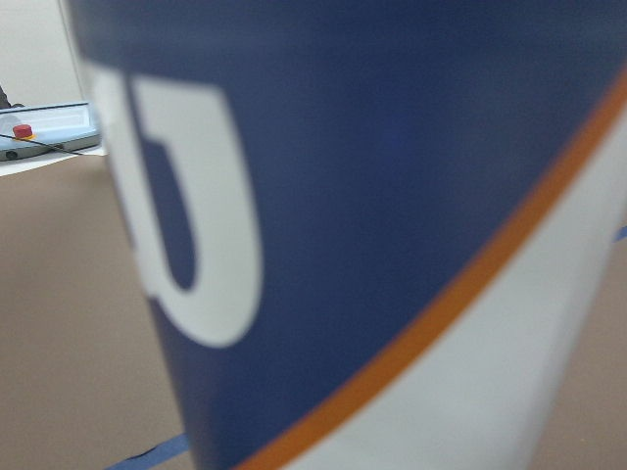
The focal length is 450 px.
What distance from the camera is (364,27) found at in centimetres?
8.2

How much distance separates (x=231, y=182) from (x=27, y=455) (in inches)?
7.77

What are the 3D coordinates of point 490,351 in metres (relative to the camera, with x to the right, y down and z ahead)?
(0.048, 0.031, 0.124)

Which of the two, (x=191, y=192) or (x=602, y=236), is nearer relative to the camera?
(x=191, y=192)

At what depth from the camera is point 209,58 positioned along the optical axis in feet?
0.321

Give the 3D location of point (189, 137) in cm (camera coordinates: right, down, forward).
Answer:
(-3.0, -2.4, 10.8)

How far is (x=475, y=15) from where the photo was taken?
85mm

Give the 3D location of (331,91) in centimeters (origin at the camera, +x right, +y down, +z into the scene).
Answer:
(0.3, -2.7, 8.5)

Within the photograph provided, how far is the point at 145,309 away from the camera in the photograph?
0.300 m

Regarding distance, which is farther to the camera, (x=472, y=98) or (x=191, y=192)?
(x=191, y=192)

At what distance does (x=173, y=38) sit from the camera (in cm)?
10.5

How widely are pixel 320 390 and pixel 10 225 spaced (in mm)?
391

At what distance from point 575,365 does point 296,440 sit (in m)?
0.213

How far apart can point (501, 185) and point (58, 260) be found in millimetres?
344

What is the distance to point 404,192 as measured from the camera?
92 mm

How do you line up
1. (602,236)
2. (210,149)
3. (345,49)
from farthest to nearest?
1. (602,236)
2. (210,149)
3. (345,49)

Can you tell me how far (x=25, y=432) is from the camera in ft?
0.733

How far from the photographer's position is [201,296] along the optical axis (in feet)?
0.410

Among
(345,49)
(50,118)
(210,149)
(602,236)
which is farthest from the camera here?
(50,118)

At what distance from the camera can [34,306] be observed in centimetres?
30.4

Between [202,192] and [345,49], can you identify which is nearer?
[345,49]

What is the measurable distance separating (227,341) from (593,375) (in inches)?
9.11

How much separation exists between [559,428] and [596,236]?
115 millimetres
